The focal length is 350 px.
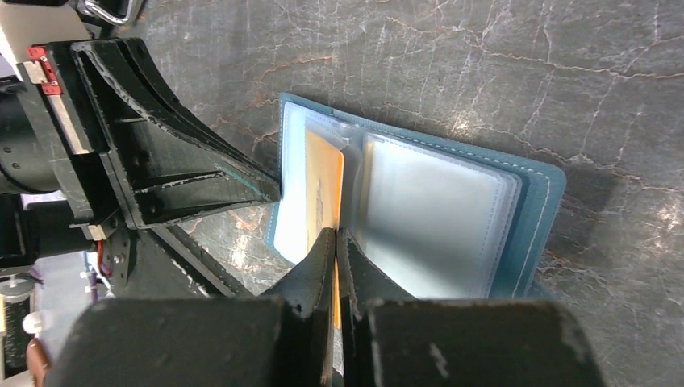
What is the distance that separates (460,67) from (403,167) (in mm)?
50

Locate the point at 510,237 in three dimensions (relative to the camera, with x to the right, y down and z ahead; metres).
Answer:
(0.066, 0.017, 0.135)

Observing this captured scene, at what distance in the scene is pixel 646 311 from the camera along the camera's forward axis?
4.73 inches

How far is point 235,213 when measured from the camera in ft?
0.85

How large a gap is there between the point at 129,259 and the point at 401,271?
1.070 ft

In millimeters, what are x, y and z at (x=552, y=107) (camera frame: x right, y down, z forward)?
(81, -33, 132)

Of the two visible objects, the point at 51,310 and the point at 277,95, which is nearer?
the point at 277,95

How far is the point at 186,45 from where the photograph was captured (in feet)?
0.93

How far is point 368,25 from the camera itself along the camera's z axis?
0.585 feet

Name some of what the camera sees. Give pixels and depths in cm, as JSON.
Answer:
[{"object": "orange-gold credit card", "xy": [323, 181], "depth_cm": 16.9}]

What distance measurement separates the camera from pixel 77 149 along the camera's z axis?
0.17 metres

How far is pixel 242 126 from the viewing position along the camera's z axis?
24.8 cm

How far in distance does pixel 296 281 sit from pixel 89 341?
5.8 cm

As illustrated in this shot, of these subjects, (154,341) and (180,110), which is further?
(180,110)

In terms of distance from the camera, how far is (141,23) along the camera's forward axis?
1.076 ft

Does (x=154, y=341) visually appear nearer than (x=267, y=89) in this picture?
Yes

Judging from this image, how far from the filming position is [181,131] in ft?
0.61

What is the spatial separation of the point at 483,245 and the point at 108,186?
0.633ft
